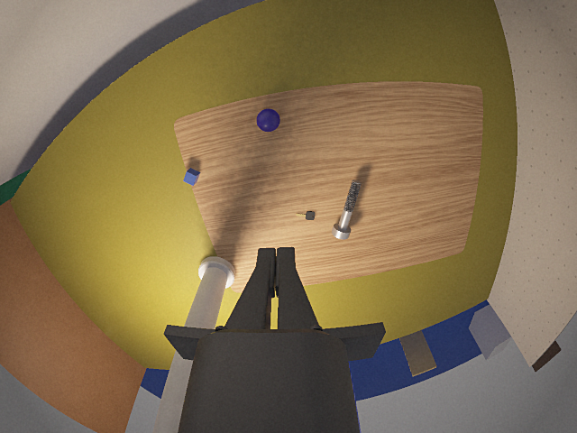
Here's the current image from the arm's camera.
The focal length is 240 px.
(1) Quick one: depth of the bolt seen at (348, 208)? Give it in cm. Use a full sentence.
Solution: The bolt seen at (348, 208) lies at roughly 44.0cm from the camera.
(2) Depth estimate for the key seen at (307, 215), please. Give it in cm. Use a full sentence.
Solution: The range from the camera to the key seen at (307, 215) is 47.2cm.
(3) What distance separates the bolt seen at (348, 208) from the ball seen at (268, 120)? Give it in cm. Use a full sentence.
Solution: The 3D distance between the bolt seen at (348, 208) and the ball seen at (268, 120) comes to 22.0cm.
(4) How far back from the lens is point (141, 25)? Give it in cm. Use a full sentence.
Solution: The estimated depth of point (141, 25) from the camera is 29.6cm.
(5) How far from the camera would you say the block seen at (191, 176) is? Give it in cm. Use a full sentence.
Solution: By my estimate, the block seen at (191, 176) is 41.0cm from the camera.
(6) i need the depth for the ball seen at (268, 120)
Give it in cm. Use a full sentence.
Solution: The ball seen at (268, 120) has a depth from the camera of 35.1cm.
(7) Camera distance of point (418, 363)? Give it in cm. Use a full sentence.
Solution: Along the camera's viewing axis, point (418, 363) is 175.9cm out.
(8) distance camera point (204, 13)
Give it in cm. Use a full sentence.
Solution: Point (204, 13) appears at a camera distance of 37.2cm.
